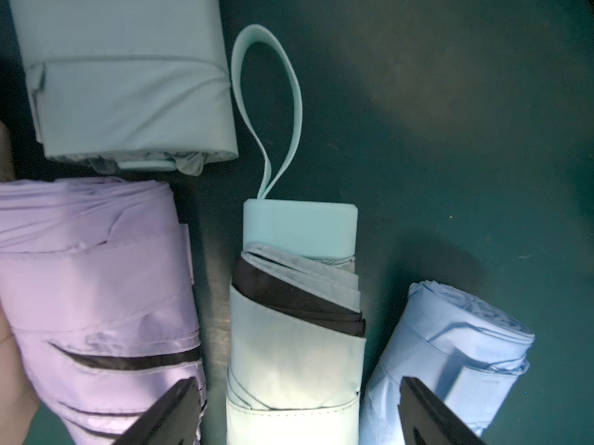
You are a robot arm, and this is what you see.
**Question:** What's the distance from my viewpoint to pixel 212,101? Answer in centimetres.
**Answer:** Approximately 9.5 cm

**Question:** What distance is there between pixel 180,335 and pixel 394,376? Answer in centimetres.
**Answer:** Approximately 10.3 cm

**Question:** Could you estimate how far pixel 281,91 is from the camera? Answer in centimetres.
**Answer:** Approximately 12.1 cm

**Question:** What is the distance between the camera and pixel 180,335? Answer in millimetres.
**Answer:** Approximately 113 mm

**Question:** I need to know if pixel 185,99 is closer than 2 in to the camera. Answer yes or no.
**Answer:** No

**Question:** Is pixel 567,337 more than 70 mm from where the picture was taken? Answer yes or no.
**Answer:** Yes

